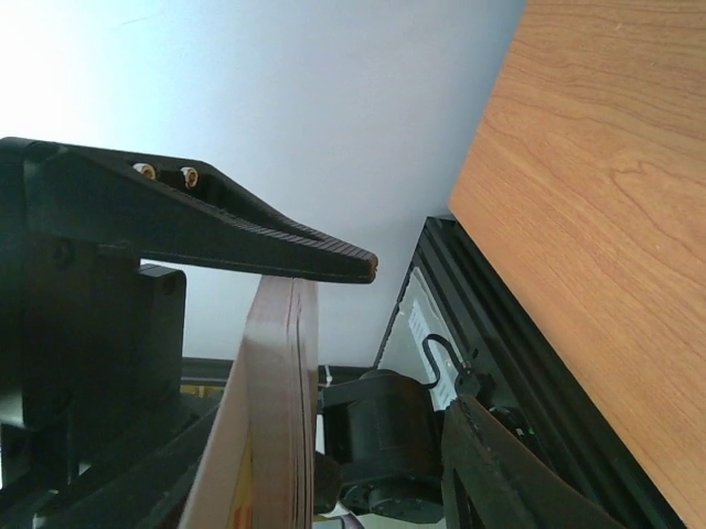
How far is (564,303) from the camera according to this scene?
0.30 metres

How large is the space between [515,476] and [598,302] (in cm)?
23.9

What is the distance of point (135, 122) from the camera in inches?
17.13

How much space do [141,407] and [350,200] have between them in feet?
1.31

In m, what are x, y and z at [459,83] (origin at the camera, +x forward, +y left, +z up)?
(0.458, -0.113, 0.192)

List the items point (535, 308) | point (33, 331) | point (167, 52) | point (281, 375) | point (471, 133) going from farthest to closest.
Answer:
point (471, 133)
point (167, 52)
point (535, 308)
point (33, 331)
point (281, 375)

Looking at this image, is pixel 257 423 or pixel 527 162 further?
pixel 527 162

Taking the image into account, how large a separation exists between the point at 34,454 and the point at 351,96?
0.41m

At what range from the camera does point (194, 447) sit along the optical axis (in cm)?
6.5

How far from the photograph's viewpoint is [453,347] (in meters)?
0.45

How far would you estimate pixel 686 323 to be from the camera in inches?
8.47

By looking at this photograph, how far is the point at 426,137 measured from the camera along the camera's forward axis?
0.49 meters

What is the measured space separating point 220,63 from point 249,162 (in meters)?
0.10

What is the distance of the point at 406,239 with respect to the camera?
0.57 meters

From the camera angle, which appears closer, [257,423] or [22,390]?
[257,423]

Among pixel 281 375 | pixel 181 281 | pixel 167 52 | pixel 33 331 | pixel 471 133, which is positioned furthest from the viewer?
pixel 471 133

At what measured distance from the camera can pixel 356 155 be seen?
49.0cm

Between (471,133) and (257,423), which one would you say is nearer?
(257,423)

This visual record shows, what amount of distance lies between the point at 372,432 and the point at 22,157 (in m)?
0.23

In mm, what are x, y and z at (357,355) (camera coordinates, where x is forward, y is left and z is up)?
(680, -7, -144)

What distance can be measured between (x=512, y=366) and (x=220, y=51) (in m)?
0.39

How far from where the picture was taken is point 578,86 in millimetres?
309

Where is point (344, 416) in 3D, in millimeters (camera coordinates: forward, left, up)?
(280, 6, -99)
